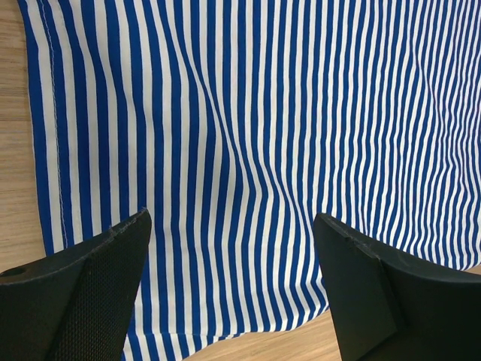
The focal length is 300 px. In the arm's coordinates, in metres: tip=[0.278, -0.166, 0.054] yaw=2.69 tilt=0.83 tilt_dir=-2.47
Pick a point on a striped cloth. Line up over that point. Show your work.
Striped cloth: at (239, 118)
Where the gripper would land: (207, 202)
Gap right in the picture ≈ 0.021 m
Gap up in the picture ≈ 0.053 m
Picture right, in the arm's axes = (cos(yaw), sin(yaw)) = (cos(2.69), sin(2.69)) = (-0.900, 0.436)
Picture up, in the arm's axes = (-sin(yaw), cos(yaw)) = (-0.436, -0.900)
Move = gap right × picture right + gap up × picture up = 0.021 × (-0.900, 0.436) + 0.053 × (-0.436, -0.900) = (-0.042, -0.039) m
New position = tip + move = (0.278, -0.166) + (-0.042, -0.039) = (0.236, -0.205) m
Length of the move = √((-0.042)² + (-0.039)²) = 0.057 m
Already lined up (within 0.02 m)? 0.057 ≥ 0.02, so no
